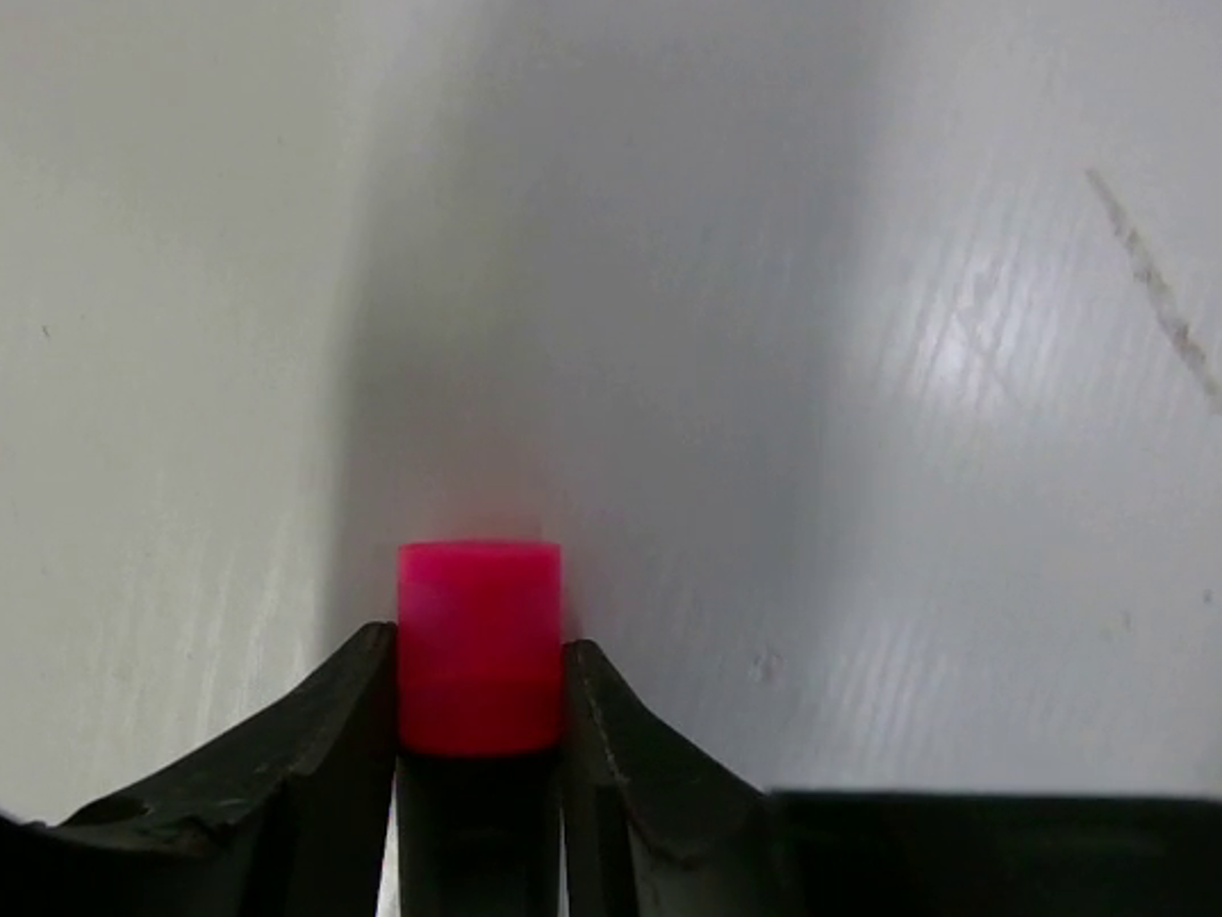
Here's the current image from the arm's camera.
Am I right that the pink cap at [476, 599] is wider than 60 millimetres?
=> No
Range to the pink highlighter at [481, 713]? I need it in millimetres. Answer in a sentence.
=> From the viewpoint of this photo, the pink highlighter at [481, 713] is 132 millimetres away.
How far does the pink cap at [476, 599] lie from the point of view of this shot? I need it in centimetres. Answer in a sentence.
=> In camera coordinates, the pink cap at [476, 599] has a depth of 13.3 centimetres.
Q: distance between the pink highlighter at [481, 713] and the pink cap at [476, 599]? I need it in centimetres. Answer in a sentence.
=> The segment joining the pink highlighter at [481, 713] and the pink cap at [476, 599] has a length of 1.7 centimetres.
